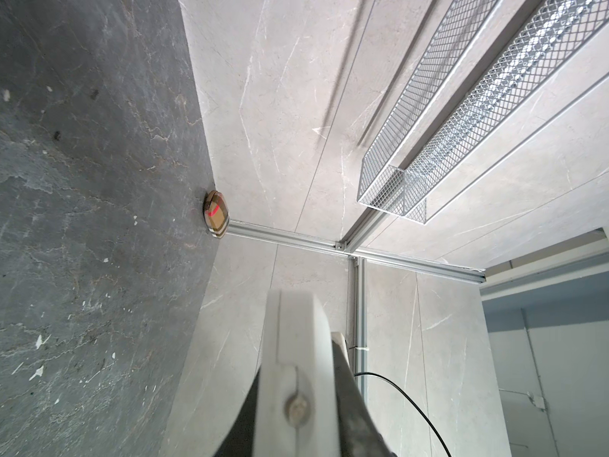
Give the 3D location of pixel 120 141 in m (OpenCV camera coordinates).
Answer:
(-0.171, -0.076, 0.234)

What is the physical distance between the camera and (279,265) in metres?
0.851

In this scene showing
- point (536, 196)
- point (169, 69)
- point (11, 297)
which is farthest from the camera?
point (536, 196)

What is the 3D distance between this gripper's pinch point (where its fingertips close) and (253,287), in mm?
739

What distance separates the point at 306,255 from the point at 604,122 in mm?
712

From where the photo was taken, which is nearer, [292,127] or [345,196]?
[292,127]

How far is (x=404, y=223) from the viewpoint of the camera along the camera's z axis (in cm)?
71.8

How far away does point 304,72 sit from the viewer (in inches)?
14.83

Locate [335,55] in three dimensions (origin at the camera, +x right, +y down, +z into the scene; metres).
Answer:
(0.043, -0.229, 0.350)

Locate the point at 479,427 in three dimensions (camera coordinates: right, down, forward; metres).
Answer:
(0.511, 0.543, 0.772)

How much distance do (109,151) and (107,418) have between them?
30.0 cm

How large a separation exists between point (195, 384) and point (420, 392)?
0.639 metres

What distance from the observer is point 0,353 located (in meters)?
0.166

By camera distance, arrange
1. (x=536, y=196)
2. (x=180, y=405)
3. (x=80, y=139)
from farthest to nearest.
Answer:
(x=180, y=405)
(x=536, y=196)
(x=80, y=139)

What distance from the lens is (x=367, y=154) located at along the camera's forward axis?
472 mm

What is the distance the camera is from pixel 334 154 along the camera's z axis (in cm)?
52.0

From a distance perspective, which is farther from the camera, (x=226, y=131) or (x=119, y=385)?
(x=226, y=131)

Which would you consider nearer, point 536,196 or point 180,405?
point 536,196

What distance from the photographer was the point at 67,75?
167 millimetres

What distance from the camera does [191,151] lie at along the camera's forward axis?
1.353 ft

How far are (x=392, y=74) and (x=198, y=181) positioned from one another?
36.8cm

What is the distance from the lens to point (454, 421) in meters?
0.765

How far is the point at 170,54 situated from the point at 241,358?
2.250 ft

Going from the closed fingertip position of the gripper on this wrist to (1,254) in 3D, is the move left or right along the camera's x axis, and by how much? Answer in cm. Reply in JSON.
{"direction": "left", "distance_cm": 17.9}

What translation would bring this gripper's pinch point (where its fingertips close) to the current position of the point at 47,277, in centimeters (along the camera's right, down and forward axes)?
(-18.6, -1.4, 9.1)

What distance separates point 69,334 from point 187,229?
0.846ft

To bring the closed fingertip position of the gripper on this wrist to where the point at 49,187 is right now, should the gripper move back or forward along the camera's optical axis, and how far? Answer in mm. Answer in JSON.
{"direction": "forward", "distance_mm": 77}
